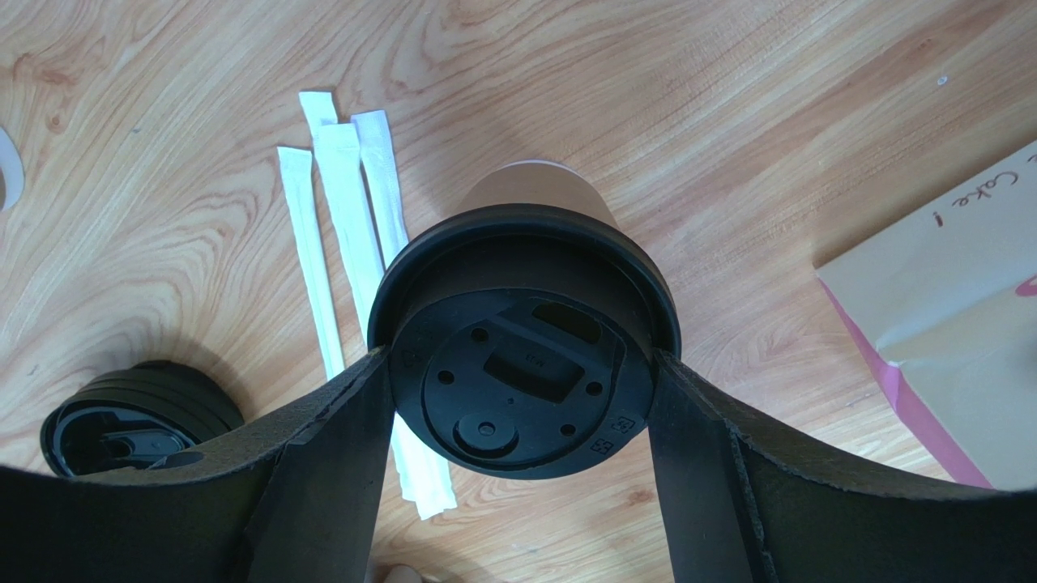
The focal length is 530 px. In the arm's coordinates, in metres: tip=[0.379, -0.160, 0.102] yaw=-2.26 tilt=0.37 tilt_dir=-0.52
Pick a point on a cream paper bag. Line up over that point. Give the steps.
Cream paper bag: pixel (930, 286)
Spot straight below the gripper: (523, 363)
Error right in the image ≈ 0.176 m
Error up in the image ≈ -0.020 m (as if seen from straight overhead; perspective puts the point's pixel above the landing spot)
Image right, in the arm's axes = (cos(yaw), sin(yaw)) = (cos(-2.26), sin(-2.26)) = (-0.636, -0.772)
Image up, in the arm's axes = (-sin(yaw), cos(yaw)) = (0.772, -0.636)
Move = error right · image right + error up · image up = 0.176 · (-0.636, -0.772) + (-0.020) · (0.772, -0.636) = (-0.127, -0.123) m
New position = tip + move = (0.379, -0.160) + (-0.127, -0.123) = (0.252, -0.283) m
Distance to move = √((-0.127)² + (-0.123)²) = 0.177 m
Lined up before the move (within 0.02 m)? 0.177 ≥ 0.02, so no
